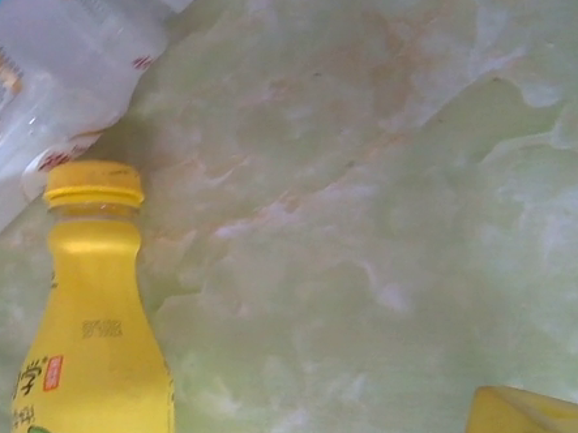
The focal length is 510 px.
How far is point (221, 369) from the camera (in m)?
0.23
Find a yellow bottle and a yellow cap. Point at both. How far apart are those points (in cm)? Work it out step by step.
Yellow bottle: at (94, 397), depth ≈ 18.7 cm
Yellow cap: at (77, 181), depth ≈ 21.3 cm
Offset across the image ≈ 8.2 cm
Depth offset = 21.3 − 18.7 = 2.6 cm
Straight-line distance = √(offset across the image² + depth offset²) = √(8.2² + 2.6²) = 8.6 cm
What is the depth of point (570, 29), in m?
0.18
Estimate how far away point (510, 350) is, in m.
0.19
